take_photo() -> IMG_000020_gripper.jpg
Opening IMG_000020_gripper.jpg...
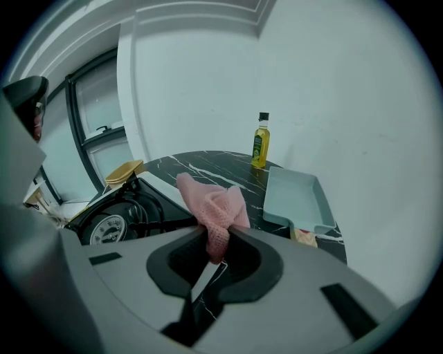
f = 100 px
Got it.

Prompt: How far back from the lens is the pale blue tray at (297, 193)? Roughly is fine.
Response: 26 centimetres.

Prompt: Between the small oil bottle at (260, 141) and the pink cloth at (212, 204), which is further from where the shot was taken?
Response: The small oil bottle.

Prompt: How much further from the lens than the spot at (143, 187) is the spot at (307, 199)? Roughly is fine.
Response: 6 centimetres.

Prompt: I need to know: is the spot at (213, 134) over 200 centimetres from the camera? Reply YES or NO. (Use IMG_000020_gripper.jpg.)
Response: NO.

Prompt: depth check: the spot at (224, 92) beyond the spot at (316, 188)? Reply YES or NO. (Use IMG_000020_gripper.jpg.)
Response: YES.

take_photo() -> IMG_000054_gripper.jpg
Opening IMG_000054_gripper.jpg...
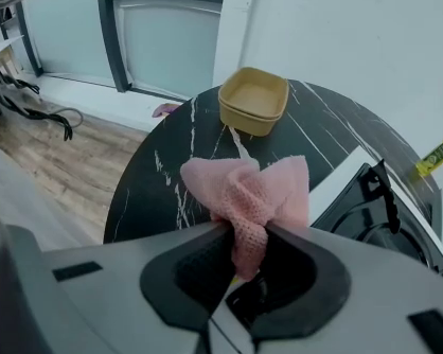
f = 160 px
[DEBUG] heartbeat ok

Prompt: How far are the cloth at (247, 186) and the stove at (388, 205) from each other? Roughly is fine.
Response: 16 centimetres.

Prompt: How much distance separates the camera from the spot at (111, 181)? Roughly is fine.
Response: 96 centimetres.

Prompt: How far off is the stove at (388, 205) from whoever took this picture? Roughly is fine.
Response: 11 centimetres.

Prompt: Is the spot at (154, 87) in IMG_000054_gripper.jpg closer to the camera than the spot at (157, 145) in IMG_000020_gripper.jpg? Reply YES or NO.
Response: NO.

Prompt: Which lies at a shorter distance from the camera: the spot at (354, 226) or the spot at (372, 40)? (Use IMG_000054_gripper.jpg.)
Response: The spot at (354, 226).

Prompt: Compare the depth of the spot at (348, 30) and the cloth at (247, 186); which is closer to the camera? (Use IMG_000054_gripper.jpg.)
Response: The cloth at (247, 186).

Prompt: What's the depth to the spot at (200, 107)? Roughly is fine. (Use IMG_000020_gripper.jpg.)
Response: 67 centimetres.

